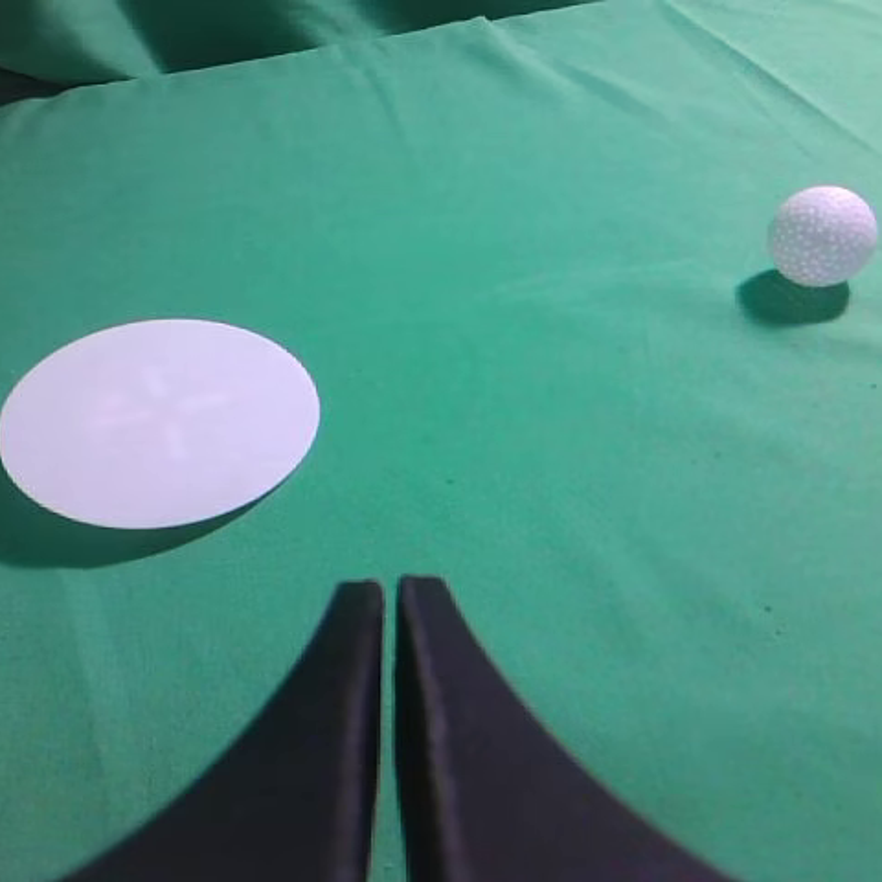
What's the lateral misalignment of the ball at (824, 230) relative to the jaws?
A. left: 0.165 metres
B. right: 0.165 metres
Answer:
B. right: 0.165 metres
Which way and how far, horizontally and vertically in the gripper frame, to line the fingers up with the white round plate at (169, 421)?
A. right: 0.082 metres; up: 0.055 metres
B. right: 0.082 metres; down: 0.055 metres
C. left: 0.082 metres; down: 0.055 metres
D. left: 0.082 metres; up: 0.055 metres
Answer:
C. left: 0.082 metres; down: 0.055 metres
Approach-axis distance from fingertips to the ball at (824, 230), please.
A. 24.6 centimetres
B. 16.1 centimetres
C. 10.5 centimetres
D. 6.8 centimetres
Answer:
A. 24.6 centimetres
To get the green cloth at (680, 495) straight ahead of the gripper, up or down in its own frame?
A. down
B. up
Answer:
A. down
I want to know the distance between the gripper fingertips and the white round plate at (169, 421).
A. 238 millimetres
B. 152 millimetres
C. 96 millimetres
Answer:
A. 238 millimetres
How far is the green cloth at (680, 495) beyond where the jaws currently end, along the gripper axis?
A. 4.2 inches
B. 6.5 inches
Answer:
B. 6.5 inches
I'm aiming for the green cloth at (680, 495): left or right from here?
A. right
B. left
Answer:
A. right
